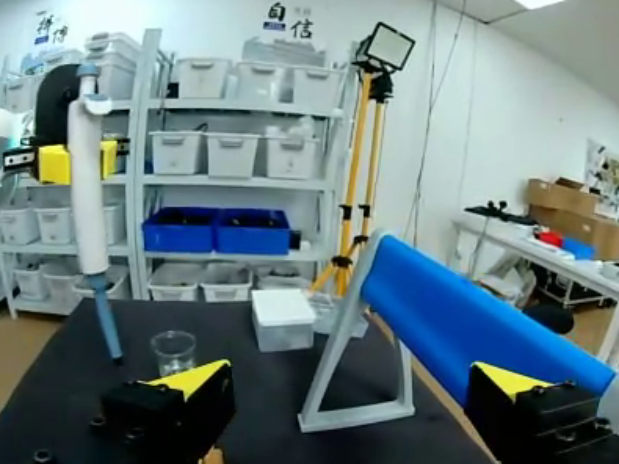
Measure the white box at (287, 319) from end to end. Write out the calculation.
Real span: about 10.8 cm
Edges: (254, 322), (315, 317)
Span in pixels = sqrt((315 - 254)^2 + (322 - 317)^2) = 61 px
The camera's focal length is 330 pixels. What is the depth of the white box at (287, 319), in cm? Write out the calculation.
Distance = focal length * real span / span in pixels = 330 * 10.8 / 61 = 58.4 cm
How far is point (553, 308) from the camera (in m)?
1.311
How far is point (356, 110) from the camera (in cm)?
176.2
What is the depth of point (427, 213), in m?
2.733
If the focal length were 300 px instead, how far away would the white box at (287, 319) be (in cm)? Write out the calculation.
Distance = focal length * real span / span in pixels = 300 * 10.8 / 61 = 53.1 cm
